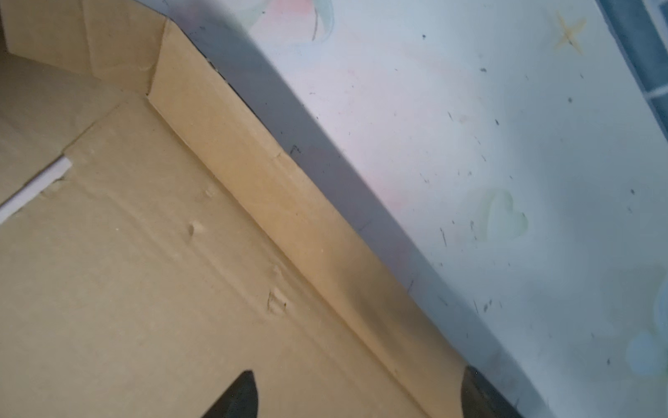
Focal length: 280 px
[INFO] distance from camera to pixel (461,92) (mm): 188
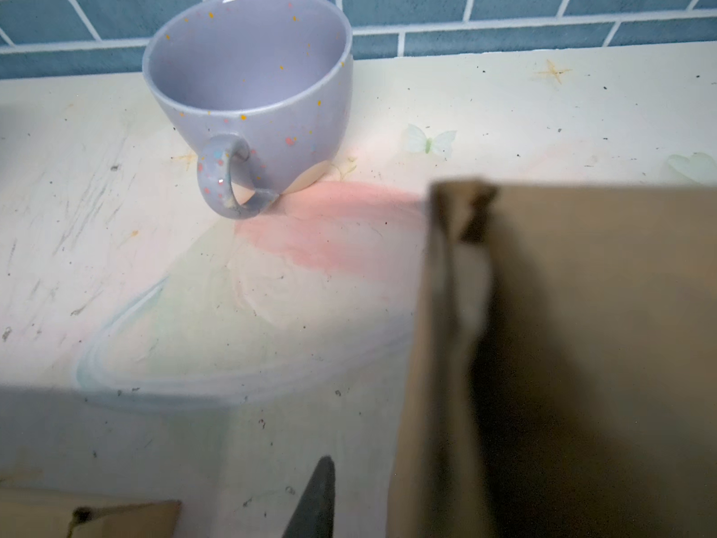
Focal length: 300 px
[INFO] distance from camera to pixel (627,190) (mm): 220
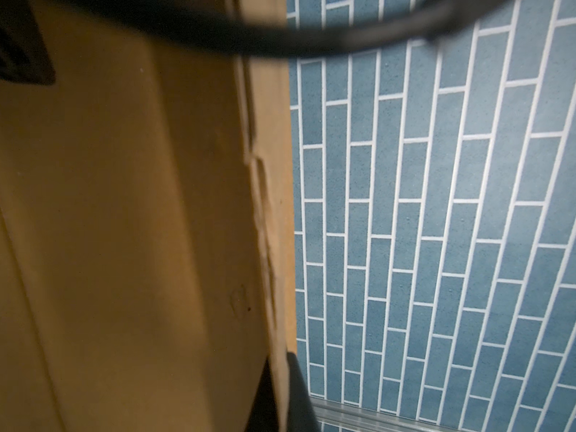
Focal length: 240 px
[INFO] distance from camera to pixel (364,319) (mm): 511
